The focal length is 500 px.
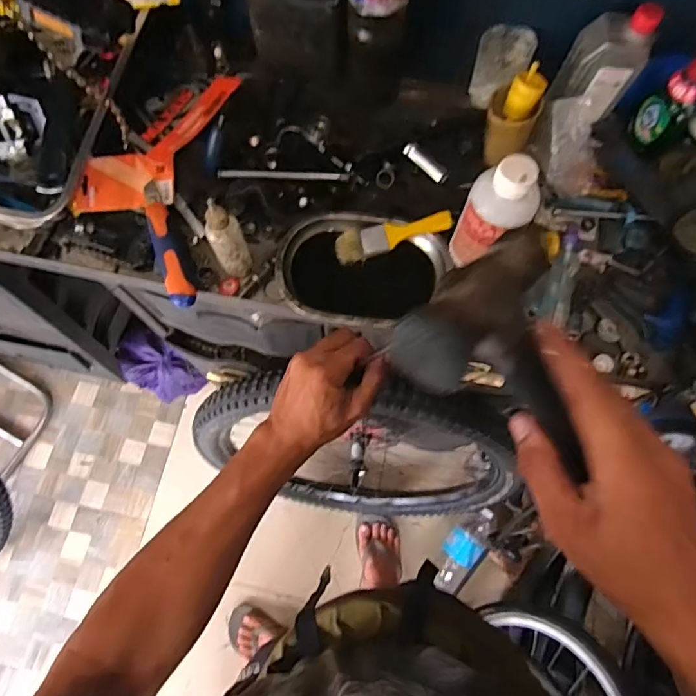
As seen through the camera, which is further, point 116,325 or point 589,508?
point 116,325

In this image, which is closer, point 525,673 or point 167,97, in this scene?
point 525,673

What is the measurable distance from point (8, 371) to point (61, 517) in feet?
1.526

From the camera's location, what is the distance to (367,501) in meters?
1.324

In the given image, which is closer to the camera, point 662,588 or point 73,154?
point 662,588

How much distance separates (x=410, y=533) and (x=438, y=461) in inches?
8.05

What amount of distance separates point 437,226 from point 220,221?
0.891ft

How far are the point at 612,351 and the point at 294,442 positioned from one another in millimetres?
427

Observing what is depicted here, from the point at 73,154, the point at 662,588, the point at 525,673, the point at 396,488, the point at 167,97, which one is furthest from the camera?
the point at 396,488

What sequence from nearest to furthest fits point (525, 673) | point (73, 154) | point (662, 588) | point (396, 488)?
point (662, 588) < point (525, 673) < point (73, 154) < point (396, 488)

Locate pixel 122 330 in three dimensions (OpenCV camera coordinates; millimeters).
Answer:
(-639, -50, 1417)

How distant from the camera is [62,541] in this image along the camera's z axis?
54.71 inches

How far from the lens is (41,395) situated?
4.869 ft

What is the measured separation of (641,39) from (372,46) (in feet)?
1.054

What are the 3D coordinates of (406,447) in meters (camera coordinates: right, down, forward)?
(0.159, 0.268, 1.373)

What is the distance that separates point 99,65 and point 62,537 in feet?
4.052

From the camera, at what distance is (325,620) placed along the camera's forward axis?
54.1 centimetres

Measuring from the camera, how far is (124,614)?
0.378m

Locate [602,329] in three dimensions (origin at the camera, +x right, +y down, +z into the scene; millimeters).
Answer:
(323, -23, 639)

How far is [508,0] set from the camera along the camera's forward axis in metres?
0.673

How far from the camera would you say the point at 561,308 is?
2.007 ft

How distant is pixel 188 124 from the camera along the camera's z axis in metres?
0.674

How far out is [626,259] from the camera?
67.8 centimetres
